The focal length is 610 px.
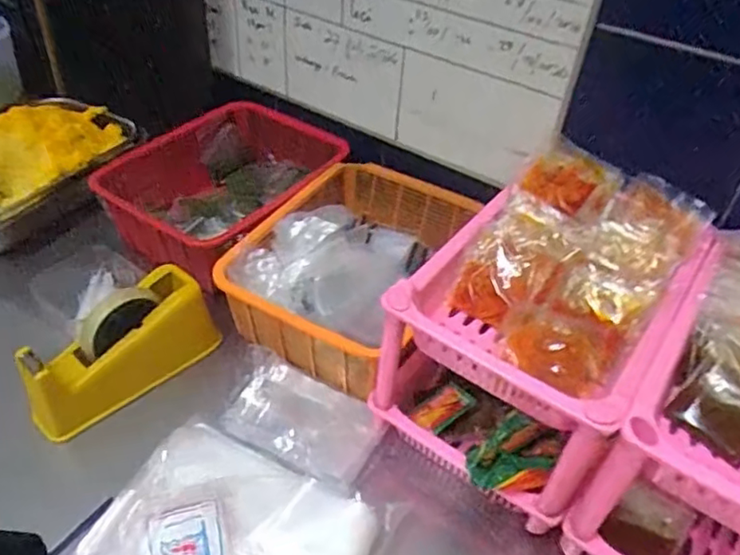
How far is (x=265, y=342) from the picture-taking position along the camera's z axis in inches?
26.02

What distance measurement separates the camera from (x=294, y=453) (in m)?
0.588

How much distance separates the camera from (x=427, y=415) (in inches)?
24.48

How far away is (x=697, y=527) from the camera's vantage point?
0.581 m

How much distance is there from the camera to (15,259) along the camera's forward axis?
2.562ft

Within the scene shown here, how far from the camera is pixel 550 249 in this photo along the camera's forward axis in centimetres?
58.3

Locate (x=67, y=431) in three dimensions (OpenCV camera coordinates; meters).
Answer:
(-0.303, 0.154, 0.596)

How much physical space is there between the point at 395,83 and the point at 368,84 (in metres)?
0.046

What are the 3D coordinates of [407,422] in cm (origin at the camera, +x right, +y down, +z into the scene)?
(3.5, 13.9, 58.9)

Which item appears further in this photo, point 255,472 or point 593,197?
point 593,197

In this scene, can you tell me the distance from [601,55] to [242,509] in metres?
0.549

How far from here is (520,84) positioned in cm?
66.8

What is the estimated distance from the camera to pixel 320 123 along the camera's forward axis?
906 millimetres

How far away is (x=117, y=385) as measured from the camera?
60.9cm

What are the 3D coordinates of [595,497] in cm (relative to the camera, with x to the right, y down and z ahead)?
(17.2, 16.9, 47.9)

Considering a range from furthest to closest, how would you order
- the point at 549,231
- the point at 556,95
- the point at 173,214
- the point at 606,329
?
the point at 173,214 → the point at 556,95 → the point at 549,231 → the point at 606,329

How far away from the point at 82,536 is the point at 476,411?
386mm

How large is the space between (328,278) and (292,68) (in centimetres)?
34.4

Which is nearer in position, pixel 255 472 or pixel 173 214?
pixel 255 472

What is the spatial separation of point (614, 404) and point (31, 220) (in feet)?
2.314

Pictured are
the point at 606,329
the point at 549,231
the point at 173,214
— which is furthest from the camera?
the point at 173,214

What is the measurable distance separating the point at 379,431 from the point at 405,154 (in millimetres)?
382

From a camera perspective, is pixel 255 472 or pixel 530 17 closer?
pixel 255 472
